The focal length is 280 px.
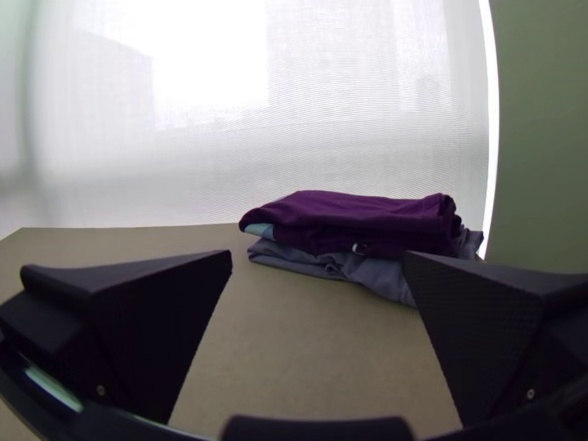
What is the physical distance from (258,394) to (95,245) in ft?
1.66

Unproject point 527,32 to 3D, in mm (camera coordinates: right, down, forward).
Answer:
(515, -405, 349)

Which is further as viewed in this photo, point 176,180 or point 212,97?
point 176,180

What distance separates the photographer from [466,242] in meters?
0.31

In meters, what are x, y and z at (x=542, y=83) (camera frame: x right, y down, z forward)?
(0.523, -0.273, 0.361)

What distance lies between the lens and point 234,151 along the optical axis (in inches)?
22.69

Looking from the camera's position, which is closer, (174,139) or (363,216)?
(363,216)

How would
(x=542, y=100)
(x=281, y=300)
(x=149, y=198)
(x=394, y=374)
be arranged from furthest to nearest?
1. (x=149, y=198)
2. (x=542, y=100)
3. (x=281, y=300)
4. (x=394, y=374)

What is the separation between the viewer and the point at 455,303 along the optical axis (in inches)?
2.69

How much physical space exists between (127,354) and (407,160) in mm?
632

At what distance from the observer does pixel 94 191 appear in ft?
1.97

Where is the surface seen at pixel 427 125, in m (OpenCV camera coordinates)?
(0.302, -0.211, 0.558)

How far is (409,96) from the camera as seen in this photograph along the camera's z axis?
1.757 feet

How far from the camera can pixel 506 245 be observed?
0.57 meters

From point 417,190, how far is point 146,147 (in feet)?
2.10

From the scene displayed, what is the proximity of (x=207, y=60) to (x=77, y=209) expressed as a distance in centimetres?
54.0

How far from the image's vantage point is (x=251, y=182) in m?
0.60

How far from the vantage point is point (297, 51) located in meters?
0.50

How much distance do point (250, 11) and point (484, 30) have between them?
584 millimetres

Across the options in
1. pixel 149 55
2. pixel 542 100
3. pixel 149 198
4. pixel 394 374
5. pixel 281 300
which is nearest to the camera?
pixel 394 374

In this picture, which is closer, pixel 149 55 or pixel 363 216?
pixel 363 216

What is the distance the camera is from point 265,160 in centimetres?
58.4

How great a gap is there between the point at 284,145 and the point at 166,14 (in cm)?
42.9
